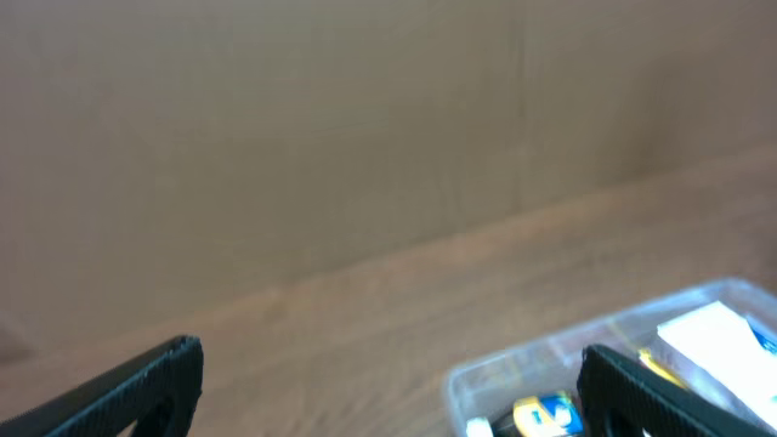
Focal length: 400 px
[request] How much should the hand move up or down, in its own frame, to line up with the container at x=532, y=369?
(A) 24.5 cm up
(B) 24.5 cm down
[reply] B
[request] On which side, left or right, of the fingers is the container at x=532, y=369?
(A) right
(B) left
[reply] A
